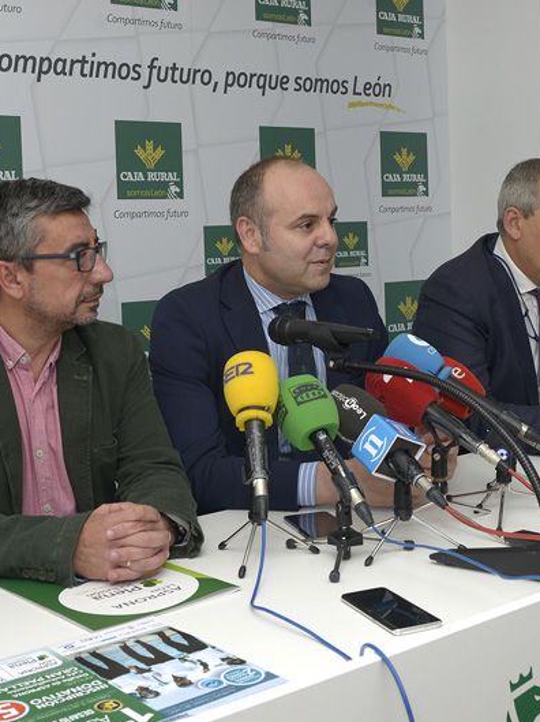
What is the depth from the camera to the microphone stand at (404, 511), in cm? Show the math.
Edges: (409, 463), (409, 550)
Physical size parallel to the image plane: about 13.4 cm
Size in pixels = 550 - 463 = 87 px
Focal length: about 1050 px
Depth = focal length * physical size / size in pixels = 1050 * 13.4 / 87 = 161.7 cm
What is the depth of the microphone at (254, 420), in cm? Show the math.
Edges: (252, 350), (252, 523)
Physical size parallel to the image plane: about 24.8 cm
Size in pixels = 523 - 350 = 173 px
Depth = focal length * physical size / size in pixels = 1050 * 24.8 / 173 = 150.5 cm
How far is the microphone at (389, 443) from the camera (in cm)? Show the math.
Edges: (344, 385), (439, 506)
Physical size parallel to the image plane: about 21.3 cm
Size in pixels = sqrt((439 - 344)^2 + (506 - 385)^2) = 154 px
Depth = focal length * physical size / size in pixels = 1050 * 21.3 / 154 = 145.2 cm
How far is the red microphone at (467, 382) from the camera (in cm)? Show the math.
Edges: (464, 364), (464, 420)
Physical size parallel to the image plane: about 9.2 cm
Size in pixels = 420 - 364 = 56 px
Depth = focal length * physical size / size in pixels = 1050 * 9.2 / 56 = 172.5 cm
